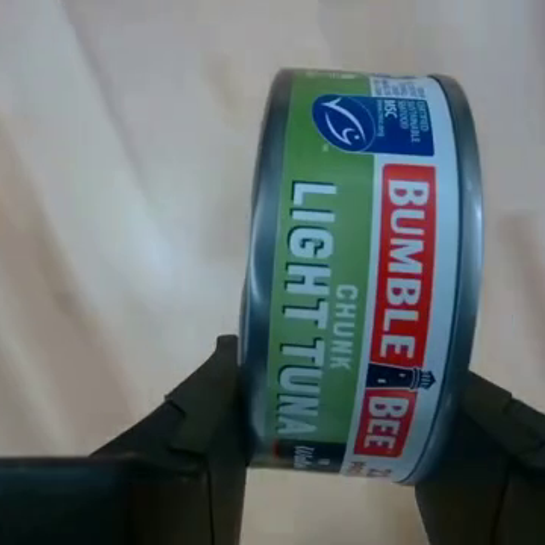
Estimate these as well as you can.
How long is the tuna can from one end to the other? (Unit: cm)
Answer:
Tip to tip, the tuna can measures about 6.5 cm.
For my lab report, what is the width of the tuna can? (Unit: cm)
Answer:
The physical width of the tuna can comes out to 3.2 cm.
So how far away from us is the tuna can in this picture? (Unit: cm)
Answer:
The depth of the tuna can is 6.6 cm.
